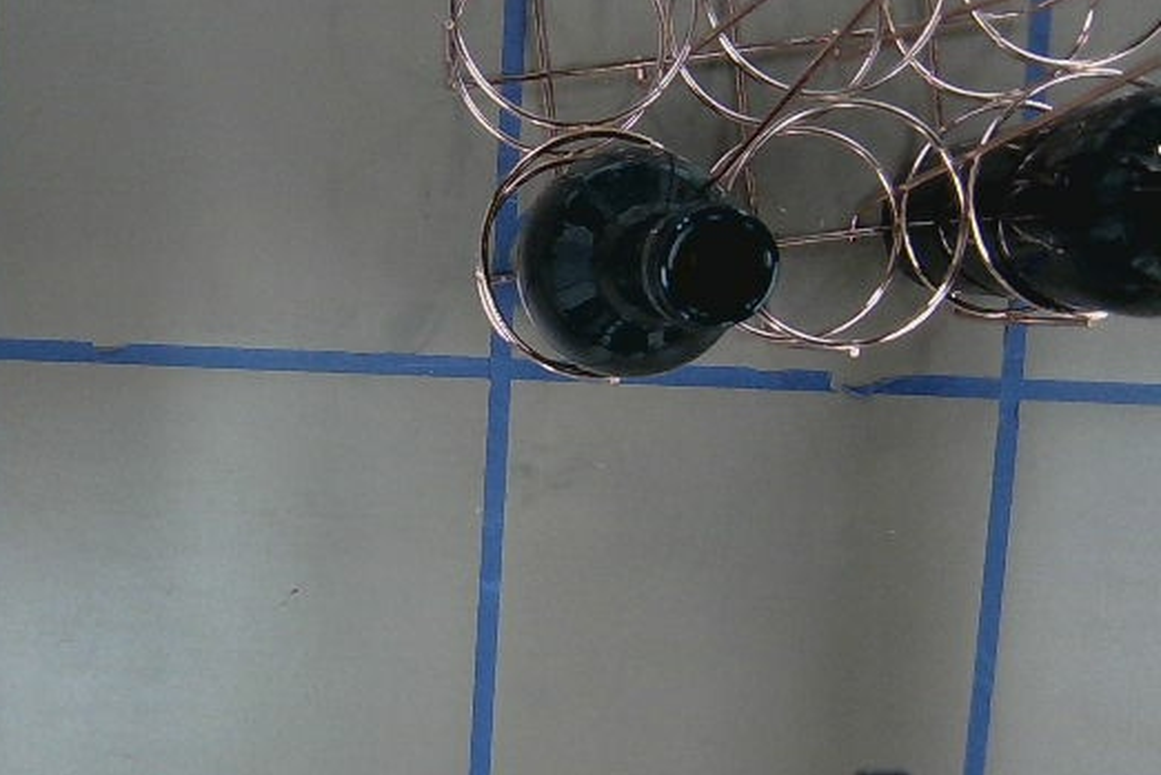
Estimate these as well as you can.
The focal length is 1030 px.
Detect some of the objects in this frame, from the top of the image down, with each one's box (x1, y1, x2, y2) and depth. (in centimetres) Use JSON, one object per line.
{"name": "dark glass bottle", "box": [908, 91, 1161, 315], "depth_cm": 32.4}
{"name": "dark glass bottle", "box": [515, 144, 779, 378], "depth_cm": 27.1}

